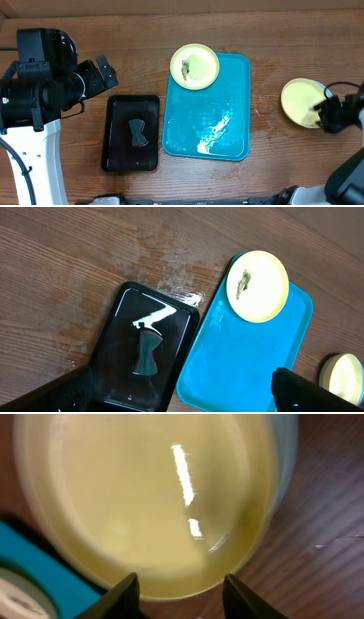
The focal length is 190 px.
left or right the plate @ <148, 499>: Left
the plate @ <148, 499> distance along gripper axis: 8.4 centimeters
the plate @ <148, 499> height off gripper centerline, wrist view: 1.6 centimeters up
